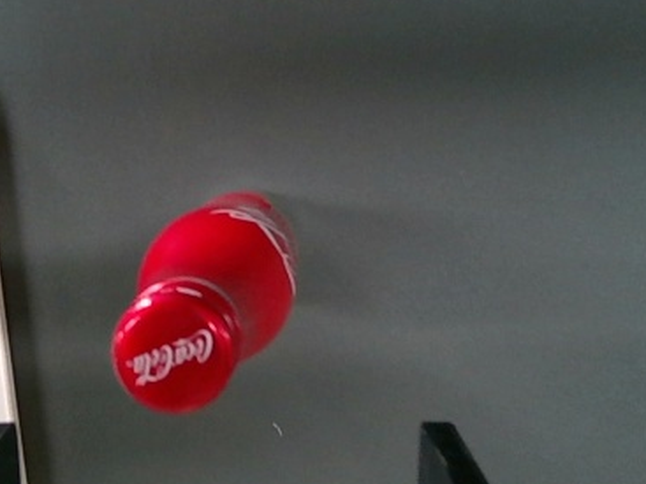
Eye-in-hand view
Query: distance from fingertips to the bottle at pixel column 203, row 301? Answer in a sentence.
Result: The gap between the jaw tips and the bottle at pixel column 203, row 301 is about 3.1 cm.
